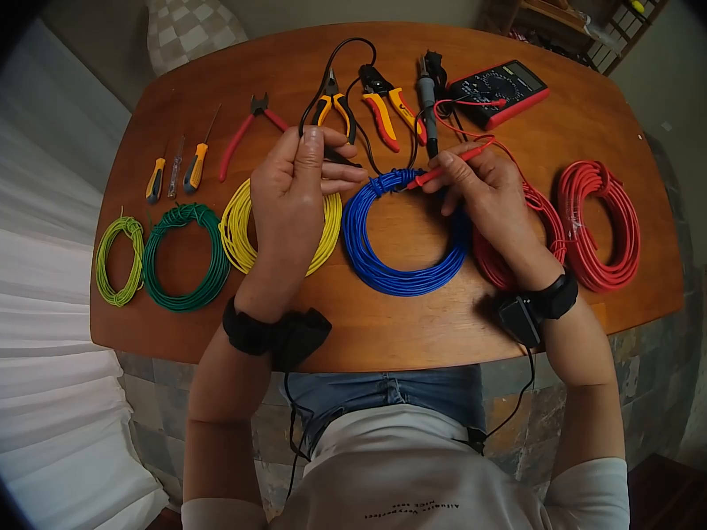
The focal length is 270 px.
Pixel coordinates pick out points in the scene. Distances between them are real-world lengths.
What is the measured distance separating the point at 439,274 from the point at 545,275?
10.9 cm

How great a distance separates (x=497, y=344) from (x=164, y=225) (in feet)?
1.44

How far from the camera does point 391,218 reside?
0.978 feet

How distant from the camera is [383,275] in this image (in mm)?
265

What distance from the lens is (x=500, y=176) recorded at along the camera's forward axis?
0.20 meters

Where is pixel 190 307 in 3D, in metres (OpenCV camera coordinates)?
(-0.199, 0.050, 0.286)

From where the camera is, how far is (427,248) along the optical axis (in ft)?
0.94

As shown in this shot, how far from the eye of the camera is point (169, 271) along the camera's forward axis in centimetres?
31.2

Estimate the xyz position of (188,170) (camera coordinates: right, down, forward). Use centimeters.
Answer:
(-22.5, -13.0, 30.5)

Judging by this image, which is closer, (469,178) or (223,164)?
(469,178)

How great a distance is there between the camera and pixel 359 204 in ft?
0.93

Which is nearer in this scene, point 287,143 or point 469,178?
point 287,143

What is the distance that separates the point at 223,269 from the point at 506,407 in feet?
3.80

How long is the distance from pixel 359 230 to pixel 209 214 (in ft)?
0.61

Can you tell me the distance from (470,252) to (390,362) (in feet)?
0.49

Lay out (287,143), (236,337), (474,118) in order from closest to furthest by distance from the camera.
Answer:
(287,143)
(236,337)
(474,118)

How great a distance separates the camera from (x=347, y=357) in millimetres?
276

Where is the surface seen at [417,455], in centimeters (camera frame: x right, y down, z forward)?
(7.2, 22.4, 25.5)

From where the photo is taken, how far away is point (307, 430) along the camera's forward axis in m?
0.43

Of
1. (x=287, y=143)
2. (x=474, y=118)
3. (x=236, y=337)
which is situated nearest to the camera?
(x=287, y=143)

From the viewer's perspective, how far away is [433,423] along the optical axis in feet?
1.11

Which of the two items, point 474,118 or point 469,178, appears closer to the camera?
point 469,178

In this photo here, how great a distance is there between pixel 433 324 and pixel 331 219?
15.3cm
